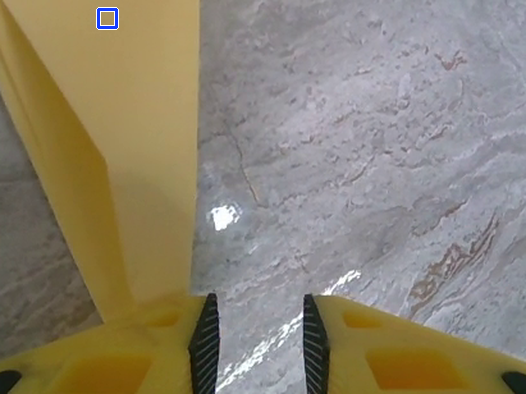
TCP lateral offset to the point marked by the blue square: left: 2.5 cm
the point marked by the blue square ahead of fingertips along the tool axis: 1.3 cm
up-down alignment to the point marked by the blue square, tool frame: up: 5.3 cm
